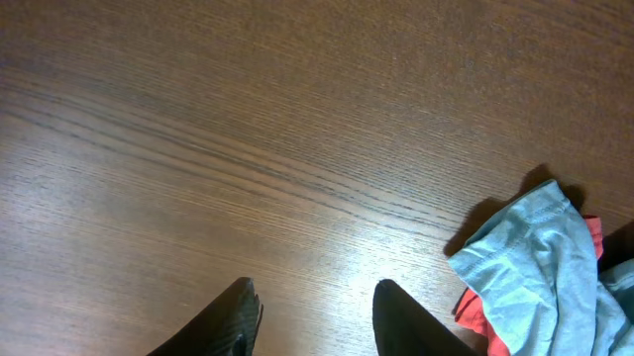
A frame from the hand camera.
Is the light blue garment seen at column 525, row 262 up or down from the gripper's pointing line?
Down.
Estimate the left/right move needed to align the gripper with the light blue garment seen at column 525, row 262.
Right: 158 mm.
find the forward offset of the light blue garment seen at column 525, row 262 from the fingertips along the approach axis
~120 mm.
